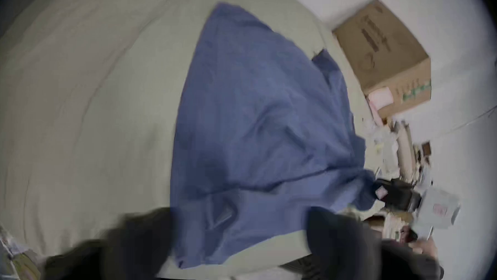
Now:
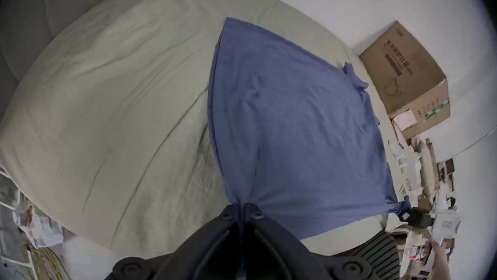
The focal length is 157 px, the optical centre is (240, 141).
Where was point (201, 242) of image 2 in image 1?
on the gripper
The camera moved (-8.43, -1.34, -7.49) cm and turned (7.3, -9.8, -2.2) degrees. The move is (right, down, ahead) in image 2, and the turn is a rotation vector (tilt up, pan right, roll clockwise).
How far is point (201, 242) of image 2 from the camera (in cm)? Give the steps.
Match in image 1: it moves with the camera, so can't triangulate
Depth by eye ≈ 6.3 cm
